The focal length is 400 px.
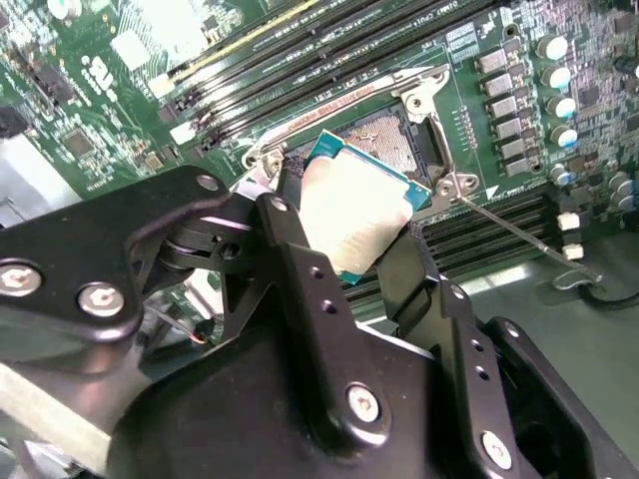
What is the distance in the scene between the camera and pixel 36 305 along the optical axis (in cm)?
5.6

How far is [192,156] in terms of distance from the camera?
7.73 inches

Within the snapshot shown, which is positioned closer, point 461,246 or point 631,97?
point 631,97

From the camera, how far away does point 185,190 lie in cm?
9.9

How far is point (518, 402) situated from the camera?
10.3cm

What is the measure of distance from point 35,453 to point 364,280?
20.2 cm

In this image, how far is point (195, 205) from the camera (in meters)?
0.097

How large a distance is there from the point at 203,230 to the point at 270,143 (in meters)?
0.095

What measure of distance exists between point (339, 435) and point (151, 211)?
60mm

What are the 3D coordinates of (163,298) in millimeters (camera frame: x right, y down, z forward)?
(-107, 43, 273)

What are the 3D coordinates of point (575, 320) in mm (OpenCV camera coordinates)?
(125, 41, 190)

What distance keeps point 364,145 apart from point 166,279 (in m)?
0.117

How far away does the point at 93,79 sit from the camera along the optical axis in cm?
17.7

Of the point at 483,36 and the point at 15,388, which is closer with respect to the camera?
the point at 15,388

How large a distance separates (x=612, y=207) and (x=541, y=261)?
4.4 cm

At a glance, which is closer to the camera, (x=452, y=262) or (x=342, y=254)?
(x=342, y=254)

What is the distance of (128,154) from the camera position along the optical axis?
197mm

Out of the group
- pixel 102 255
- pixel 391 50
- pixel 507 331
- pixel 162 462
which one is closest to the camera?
pixel 162 462

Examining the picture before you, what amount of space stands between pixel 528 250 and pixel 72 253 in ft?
0.716

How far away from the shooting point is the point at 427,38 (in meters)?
0.159

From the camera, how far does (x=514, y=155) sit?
0.182m

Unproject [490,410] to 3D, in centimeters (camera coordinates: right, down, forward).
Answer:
(3.4, 3.4, 7.7)

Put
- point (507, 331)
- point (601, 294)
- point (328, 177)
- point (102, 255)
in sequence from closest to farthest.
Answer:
point (102, 255) < point (507, 331) < point (328, 177) < point (601, 294)
